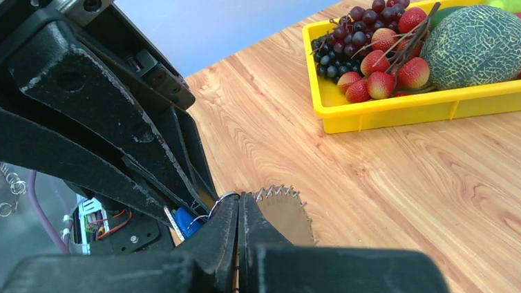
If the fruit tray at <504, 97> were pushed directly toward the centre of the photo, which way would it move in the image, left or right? Left
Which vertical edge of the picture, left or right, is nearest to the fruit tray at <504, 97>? Right
